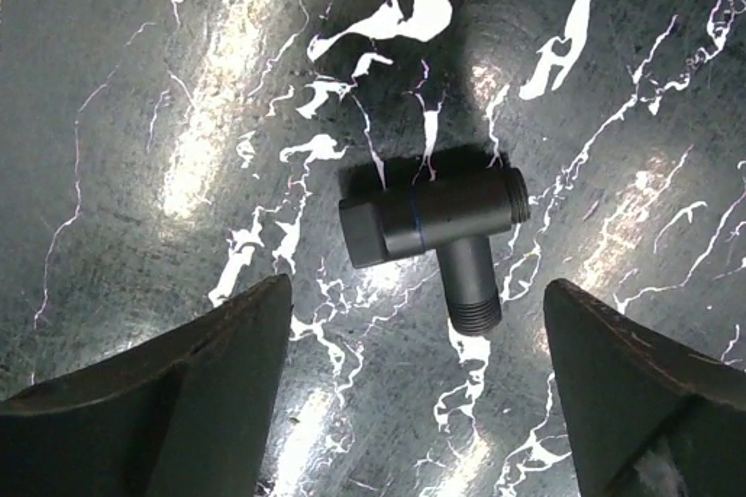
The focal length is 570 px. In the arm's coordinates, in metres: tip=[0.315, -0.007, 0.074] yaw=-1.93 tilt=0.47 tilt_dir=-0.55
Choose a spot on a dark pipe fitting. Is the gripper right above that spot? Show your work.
Dark pipe fitting: pixel (452, 218)
Where the gripper would land: (405, 219)
Offset right in the picture ≈ 0.016 m
Offset up in the picture ≈ 0.001 m
Picture right, in the arm's axes = (cos(yaw), sin(yaw)) = (cos(-1.93), sin(-1.93)) = (-0.352, -0.936)
Picture up, in the arm's axes = (-sin(yaw), cos(yaw)) = (0.936, -0.352)
Move = offset right · picture right + offset up · picture up = 0.016 · (-0.352, -0.936) + 0.001 · (0.936, -0.352) = (-0.005, -0.015) m
Target = tip + move = (0.315, -0.007) + (-0.005, -0.015) = (0.310, -0.022) m
Distance to move = √((-0.005)² + (-0.015)²) = 0.016 m
Lined up (within 0.02 m)? 0.016 < 0.02, so yes
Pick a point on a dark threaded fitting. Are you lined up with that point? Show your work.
Dark threaded fitting: pixel (516, 186)
Where the gripper would land: (405, 219)
Offset right in the picture ≈ 0.038 m
Offset up in the picture ≈ 0.010 m
Picture right, in the arm's axes = (cos(yaw), sin(yaw)) = (cos(-1.93), sin(-1.93)) = (-0.352, -0.936)
Picture up, in the arm's axes = (-sin(yaw), cos(yaw)) = (0.936, -0.352)
Move = offset right · picture right + offset up · picture up = 0.038 · (-0.352, -0.936) + 0.010 · (0.936, -0.352) = (-0.004, -0.039) m
Target = tip + move = (0.315, -0.007) + (-0.004, -0.039) = (0.311, -0.046) m
Distance to move = √((-0.004)² + (-0.039)²) = 0.039 m
Lined up (within 0.02 m)? 0.039 ≥ 0.02, so no
